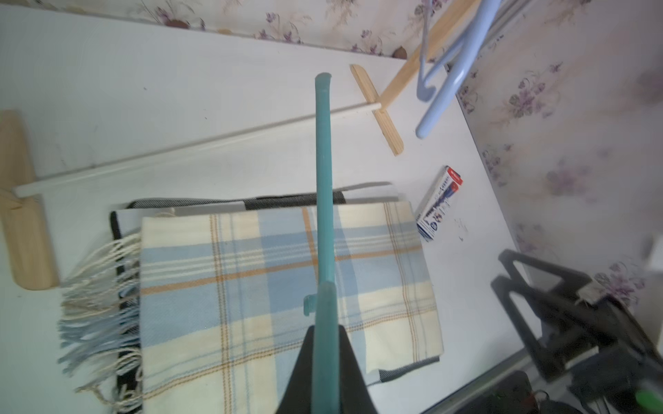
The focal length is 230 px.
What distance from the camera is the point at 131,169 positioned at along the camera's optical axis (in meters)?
0.331

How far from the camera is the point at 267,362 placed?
0.303 m

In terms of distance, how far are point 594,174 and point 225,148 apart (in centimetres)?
77.1

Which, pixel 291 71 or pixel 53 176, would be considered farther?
pixel 291 71

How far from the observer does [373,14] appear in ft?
1.739

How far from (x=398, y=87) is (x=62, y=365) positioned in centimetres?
61.7

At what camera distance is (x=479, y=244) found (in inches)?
21.02

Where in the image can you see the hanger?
[323, 215]

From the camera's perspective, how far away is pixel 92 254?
0.941ft

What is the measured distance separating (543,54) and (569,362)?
2.221 ft

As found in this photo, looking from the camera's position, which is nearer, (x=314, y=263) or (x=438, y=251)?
(x=314, y=263)

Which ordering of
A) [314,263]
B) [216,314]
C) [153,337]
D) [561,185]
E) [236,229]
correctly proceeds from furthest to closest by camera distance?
1. [561,185]
2. [314,263]
3. [236,229]
4. [216,314]
5. [153,337]

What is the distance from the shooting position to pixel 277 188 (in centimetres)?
40.0

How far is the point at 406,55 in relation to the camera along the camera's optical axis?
653mm

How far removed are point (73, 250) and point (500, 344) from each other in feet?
2.405

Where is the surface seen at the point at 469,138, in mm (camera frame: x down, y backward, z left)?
(-167, -632, -387)

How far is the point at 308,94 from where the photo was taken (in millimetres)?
482

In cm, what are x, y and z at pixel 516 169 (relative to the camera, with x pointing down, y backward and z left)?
(-9.1, -64.0, -52.2)
